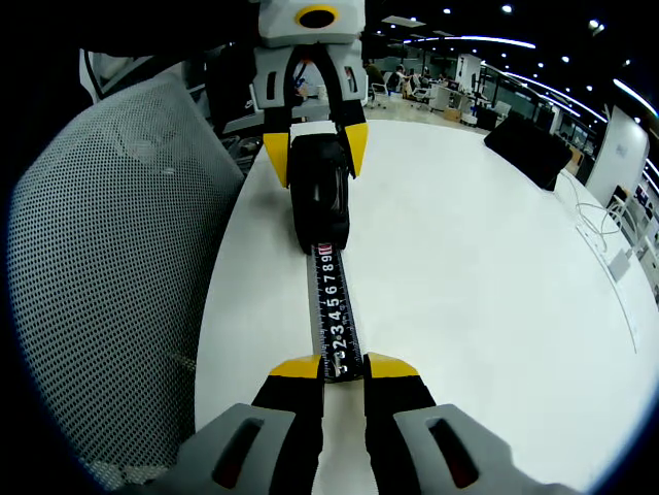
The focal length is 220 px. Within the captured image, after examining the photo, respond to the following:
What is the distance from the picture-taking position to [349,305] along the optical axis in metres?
0.143

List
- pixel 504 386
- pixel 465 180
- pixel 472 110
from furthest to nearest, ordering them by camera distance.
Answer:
pixel 472 110 > pixel 465 180 > pixel 504 386

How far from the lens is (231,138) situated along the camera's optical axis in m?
1.252

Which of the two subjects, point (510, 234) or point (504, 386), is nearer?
point (504, 386)

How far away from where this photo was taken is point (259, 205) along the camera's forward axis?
235 millimetres

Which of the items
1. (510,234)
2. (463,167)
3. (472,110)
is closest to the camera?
(510,234)

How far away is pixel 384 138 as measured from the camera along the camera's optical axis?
15.10 inches

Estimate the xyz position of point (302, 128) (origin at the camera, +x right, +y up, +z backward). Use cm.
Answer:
(-8.2, 28.5, -43.8)

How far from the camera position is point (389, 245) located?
19.1 cm

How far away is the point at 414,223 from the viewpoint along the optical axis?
0.212 metres

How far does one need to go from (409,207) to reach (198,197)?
0.233m

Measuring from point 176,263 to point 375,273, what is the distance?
6.85 inches

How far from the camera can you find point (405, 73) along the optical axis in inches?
143.70

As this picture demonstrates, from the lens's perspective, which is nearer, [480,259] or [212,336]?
[212,336]

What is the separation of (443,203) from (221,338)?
263mm

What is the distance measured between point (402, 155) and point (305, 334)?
315mm

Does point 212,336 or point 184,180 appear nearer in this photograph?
point 212,336

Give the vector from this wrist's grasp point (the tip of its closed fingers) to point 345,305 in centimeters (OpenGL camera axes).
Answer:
(0.1, 2.7, -1.7)

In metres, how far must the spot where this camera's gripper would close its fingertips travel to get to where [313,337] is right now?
0.024

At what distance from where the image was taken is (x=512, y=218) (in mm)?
226

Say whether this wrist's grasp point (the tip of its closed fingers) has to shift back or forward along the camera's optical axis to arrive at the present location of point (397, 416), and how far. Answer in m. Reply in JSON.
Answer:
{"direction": "back", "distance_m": 0.073}

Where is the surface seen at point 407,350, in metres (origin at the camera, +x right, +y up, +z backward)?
(0.046, -0.064, -0.130)

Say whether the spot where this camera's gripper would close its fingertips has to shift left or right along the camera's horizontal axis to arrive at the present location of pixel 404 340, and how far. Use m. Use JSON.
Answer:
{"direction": "right", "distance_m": 0.040}

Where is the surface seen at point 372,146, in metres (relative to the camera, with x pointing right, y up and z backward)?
(0.060, 0.186, -0.349)

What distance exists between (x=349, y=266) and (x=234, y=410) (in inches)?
5.48

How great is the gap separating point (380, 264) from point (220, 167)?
23.3cm

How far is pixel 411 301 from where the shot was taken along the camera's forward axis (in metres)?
0.155
